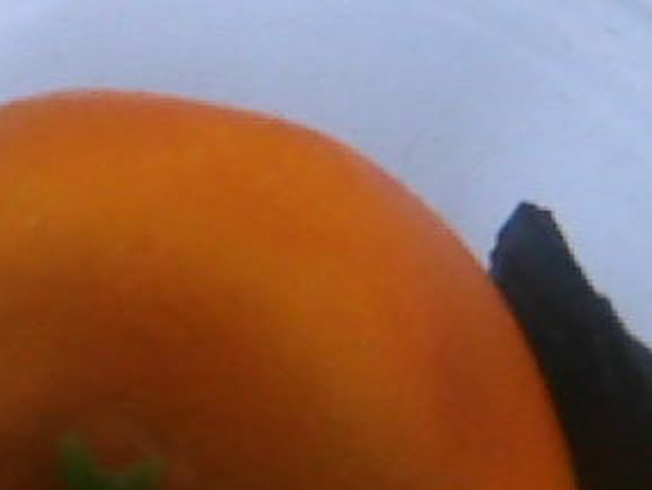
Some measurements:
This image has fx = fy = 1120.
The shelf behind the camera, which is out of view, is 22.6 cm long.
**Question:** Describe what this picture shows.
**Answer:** A blurry close-up shows part of a large, round, smooth orange object with a bit of green near the bottom, and a dark jagged piece beside it against a pale bluish-white background.

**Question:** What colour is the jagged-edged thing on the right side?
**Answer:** It is black or very dark grey.

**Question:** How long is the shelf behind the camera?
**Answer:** 22.6 cm

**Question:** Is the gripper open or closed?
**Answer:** That can't be told from this photo, as no pair of gripper fingers is clearly in view.

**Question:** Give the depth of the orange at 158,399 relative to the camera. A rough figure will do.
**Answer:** Depth: 8 centimetres.

